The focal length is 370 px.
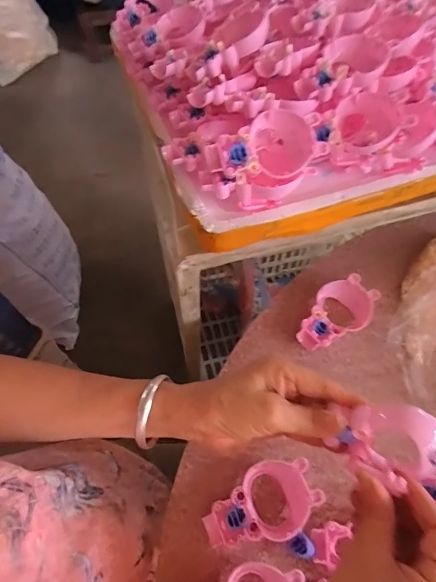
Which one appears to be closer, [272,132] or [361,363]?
[272,132]

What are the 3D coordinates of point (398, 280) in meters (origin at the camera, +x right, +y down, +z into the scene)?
(0.227, -0.013, 0.466)

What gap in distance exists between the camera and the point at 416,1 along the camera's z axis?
1.484 ft

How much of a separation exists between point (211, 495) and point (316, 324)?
0.675ft

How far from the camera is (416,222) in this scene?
1.649ft

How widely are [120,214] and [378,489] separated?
4.804 feet

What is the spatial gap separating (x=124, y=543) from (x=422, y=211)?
0.44 metres

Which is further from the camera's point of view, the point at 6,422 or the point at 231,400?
the point at 6,422

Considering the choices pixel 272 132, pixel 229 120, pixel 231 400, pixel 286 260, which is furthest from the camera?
pixel 286 260

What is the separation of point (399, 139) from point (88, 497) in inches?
18.38

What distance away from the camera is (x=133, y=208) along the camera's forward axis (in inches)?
60.41

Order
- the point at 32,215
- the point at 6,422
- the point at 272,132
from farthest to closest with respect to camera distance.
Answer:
the point at 32,215 → the point at 272,132 → the point at 6,422

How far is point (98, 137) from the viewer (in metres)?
1.67

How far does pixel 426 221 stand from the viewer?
0.51 metres

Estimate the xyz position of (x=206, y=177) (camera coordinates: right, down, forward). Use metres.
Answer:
(-0.010, -0.103, 0.339)

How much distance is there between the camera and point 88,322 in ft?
4.43

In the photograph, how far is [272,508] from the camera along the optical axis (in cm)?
34.4

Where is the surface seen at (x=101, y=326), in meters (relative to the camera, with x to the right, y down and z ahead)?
(-0.417, 0.128, 1.332)

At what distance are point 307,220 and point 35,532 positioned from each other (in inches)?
12.66

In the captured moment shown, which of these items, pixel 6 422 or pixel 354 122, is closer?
pixel 6 422

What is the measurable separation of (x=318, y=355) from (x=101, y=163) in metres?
1.48

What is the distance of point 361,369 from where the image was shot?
409 mm

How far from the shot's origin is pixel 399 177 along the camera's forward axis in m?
0.37
